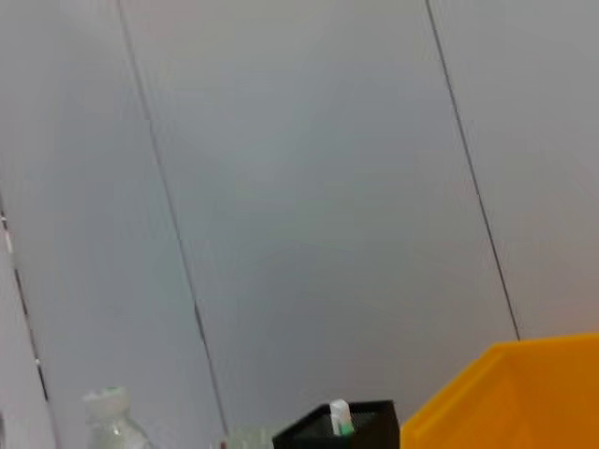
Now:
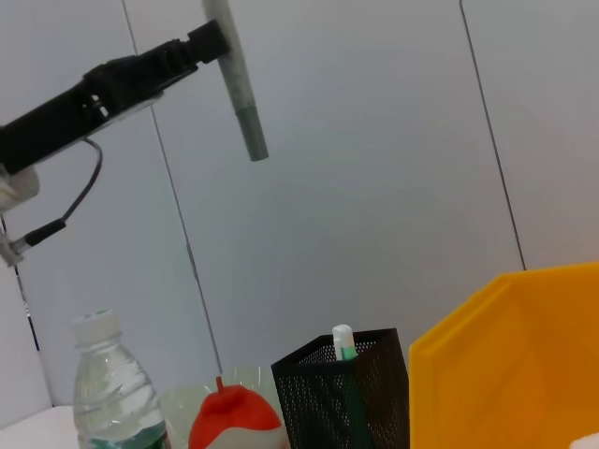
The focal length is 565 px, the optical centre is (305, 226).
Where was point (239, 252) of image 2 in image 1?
[243, 312]
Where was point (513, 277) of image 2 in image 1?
[505, 347]
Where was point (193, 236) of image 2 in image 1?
[199, 296]
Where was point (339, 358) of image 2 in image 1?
[336, 433]
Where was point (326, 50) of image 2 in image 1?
[325, 126]
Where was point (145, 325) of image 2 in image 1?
[152, 382]
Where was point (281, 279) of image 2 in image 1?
[284, 339]
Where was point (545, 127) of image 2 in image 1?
[531, 202]
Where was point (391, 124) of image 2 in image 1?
[387, 195]
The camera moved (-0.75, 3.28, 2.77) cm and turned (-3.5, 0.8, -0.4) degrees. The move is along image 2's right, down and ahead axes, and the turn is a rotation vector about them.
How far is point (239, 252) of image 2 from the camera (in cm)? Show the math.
In image 1: (243, 312)
Lens distortion: small
With the camera's turn undone = (243, 312) rotated by (3.5, -0.8, 0.4) degrees = (235, 277)
Disparity in y = 277 - 252 = 25 px
Pixels from centre = 277 - 226 = 51 px
Depth = (focal length · move down - pixels from centre · move ahead) / disparity = (565 · 3.28 - 51 · 2.77) / 25 = (1853.2 - 141.27) / 25 = 1711.93 / 25 = 68.5 cm
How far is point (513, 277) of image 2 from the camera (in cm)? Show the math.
In image 1: (505, 347)
Lens distortion: small
With the camera's turn undone = (505, 347) rotated by (3.5, -0.8, 0.4) degrees = (493, 312)
Disparity in y = 312 - 277 = 35 px
Pixels from centre = 312 - 226 = 86 px
Depth = (focal length · move down - pixels from centre · move ahead) / disparity = (565 · 3.28 - 86 · 2.77) / 35 = (1853.2 - 238.22) / 35 = 1614.98 / 35 = 46.1 cm
